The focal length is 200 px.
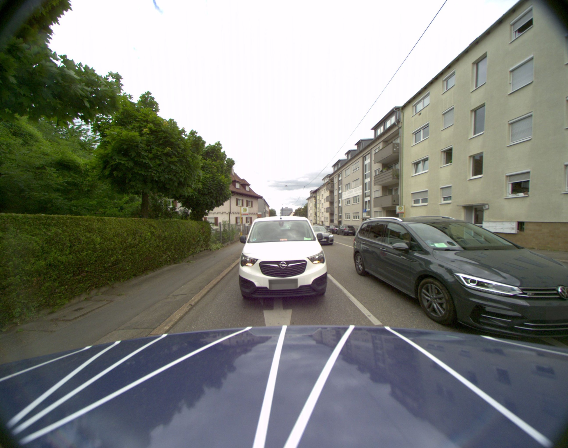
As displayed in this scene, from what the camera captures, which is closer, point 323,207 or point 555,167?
point 555,167

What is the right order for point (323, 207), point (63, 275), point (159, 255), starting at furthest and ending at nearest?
1. point (323, 207)
2. point (159, 255)
3. point (63, 275)

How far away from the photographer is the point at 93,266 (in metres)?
3.95

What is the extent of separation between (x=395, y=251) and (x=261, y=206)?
174 feet

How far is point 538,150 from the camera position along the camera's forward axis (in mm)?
9949

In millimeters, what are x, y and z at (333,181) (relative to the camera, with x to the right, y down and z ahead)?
(11246, -10417, 46148)

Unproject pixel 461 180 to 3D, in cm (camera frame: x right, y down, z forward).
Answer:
(1247, -323, 1408)

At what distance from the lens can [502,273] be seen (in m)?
2.63

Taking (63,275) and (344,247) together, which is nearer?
(63,275)

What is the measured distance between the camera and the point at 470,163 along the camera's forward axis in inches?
532

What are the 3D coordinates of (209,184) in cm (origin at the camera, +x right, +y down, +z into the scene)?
(-355, -193, 934)

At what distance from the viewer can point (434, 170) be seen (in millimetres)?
16500

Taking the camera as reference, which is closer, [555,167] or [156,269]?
[156,269]

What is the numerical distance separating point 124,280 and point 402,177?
2379 cm

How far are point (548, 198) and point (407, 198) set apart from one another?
10.6 meters

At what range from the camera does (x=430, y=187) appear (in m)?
17.0

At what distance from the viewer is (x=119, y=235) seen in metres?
4.59

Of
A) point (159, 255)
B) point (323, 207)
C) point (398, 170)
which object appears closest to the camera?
point (159, 255)

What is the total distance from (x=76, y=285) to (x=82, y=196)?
8.16 meters

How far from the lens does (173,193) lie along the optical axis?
6.68 m

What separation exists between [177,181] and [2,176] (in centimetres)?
586

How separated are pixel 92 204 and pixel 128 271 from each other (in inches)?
236

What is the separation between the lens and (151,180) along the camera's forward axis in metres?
5.37
